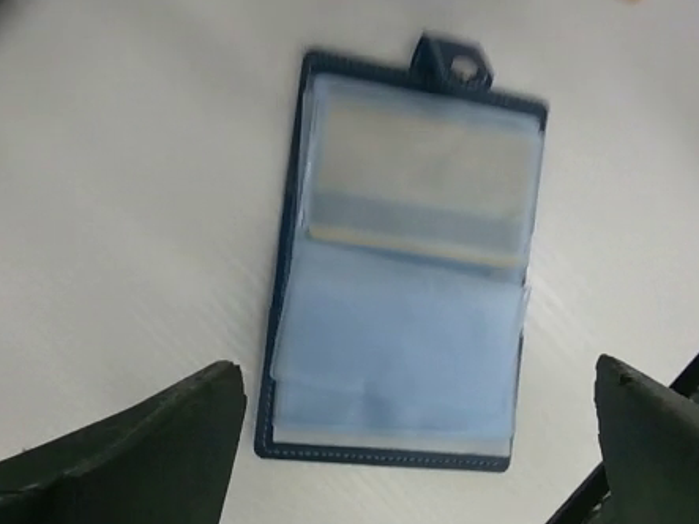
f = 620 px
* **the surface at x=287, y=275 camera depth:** 23.9 cm
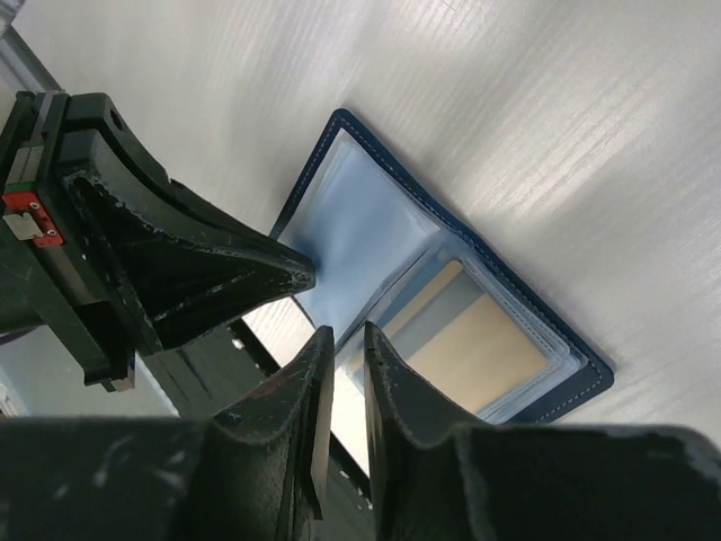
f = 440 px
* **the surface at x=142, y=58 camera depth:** 27.5 cm
